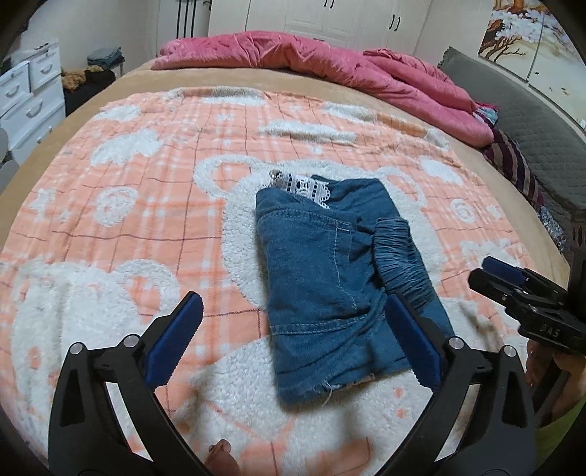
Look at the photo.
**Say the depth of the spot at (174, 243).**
201mm

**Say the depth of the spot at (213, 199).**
243mm

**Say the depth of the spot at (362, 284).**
162mm

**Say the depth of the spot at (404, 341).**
84mm

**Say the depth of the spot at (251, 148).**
318mm

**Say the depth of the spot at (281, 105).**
446mm

